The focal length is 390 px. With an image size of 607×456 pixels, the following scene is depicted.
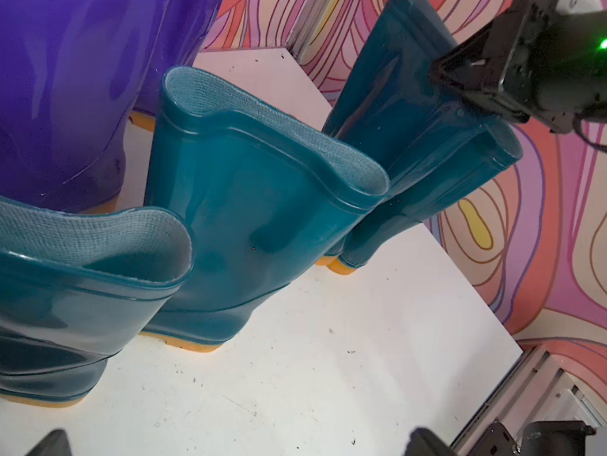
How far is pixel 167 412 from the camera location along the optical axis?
0.368 metres

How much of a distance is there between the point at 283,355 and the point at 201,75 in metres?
0.334

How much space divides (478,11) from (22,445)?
31.25 inches

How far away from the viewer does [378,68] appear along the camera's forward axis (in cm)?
40.4

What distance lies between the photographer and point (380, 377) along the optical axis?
20.70 inches

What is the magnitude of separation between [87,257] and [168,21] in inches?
14.78

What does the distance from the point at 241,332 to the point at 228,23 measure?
573 millimetres

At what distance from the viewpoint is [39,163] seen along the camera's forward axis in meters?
0.319

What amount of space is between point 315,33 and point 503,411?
0.754m

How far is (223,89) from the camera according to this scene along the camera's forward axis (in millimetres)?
235

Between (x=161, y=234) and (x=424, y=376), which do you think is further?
(x=424, y=376)

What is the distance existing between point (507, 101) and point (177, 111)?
225mm

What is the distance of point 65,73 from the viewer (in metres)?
0.277

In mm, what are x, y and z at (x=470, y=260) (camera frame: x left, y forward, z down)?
(-300, 781, 57)

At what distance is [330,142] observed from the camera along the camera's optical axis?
0.863 ft

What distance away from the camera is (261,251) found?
0.304 metres

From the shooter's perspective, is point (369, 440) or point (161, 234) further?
point (369, 440)

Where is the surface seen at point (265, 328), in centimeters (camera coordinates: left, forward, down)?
(5.0, 47.5, 11.6)

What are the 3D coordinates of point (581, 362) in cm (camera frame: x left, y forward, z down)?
(-43.2, 69.8, 20.1)

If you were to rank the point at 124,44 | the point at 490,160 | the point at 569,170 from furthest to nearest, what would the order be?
the point at 569,170
the point at 490,160
the point at 124,44

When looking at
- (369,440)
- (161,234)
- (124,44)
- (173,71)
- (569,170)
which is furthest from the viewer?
(569,170)

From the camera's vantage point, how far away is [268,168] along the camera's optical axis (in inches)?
10.03

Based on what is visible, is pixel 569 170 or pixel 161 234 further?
pixel 569 170
